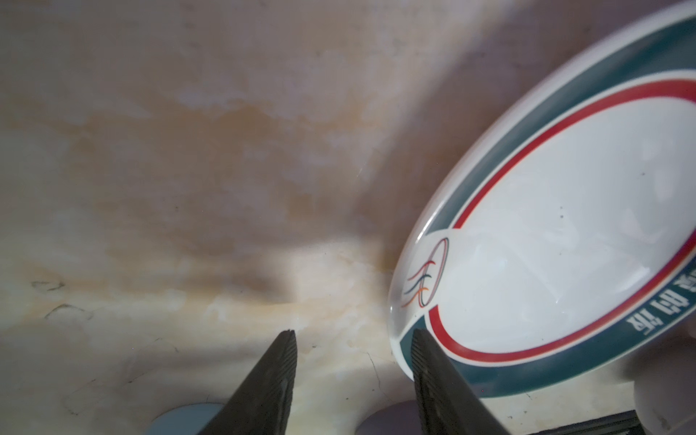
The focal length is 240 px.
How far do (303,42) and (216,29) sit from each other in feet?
0.07

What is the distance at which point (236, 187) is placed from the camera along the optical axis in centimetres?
8.0

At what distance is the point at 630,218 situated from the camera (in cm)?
10.4

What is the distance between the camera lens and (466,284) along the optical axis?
0.11 metres

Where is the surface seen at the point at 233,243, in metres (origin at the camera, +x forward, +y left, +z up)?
(0.090, 0.044, -0.012)

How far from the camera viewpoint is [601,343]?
145 millimetres

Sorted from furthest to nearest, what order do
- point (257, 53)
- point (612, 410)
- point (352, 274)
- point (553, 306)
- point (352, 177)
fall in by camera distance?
point (612, 410), point (553, 306), point (352, 274), point (352, 177), point (257, 53)

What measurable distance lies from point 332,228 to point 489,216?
6.0 cm

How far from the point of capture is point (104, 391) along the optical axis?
11.6 centimetres

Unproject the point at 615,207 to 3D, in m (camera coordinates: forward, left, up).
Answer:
(0.100, -0.108, 0.000)

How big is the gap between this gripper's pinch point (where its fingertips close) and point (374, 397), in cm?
9.8

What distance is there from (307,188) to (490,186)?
2.49 inches

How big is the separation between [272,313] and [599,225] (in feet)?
0.48

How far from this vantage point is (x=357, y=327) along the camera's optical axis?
12.5 cm

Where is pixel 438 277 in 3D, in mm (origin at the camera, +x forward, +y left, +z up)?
(102, -36, -27)

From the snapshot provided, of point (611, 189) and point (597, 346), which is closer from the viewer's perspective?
point (611, 189)

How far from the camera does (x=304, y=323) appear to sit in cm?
11.7

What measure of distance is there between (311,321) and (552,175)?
0.11 m

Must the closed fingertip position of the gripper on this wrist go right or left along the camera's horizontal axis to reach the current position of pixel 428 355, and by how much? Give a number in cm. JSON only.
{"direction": "right", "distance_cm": 2.5}

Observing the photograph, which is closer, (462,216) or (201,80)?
(201,80)

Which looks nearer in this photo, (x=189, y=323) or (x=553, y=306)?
(x=189, y=323)

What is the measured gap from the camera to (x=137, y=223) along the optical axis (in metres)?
0.08

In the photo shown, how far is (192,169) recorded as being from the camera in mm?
75

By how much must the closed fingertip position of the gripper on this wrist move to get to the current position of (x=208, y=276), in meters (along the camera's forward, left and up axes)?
(0.001, 0.055, 0.026)

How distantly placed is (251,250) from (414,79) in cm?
7.9

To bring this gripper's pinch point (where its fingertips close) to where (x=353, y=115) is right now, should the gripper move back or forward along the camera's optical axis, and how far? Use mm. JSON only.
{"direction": "back", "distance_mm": 19}

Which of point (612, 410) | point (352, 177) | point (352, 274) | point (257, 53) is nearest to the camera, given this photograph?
point (257, 53)
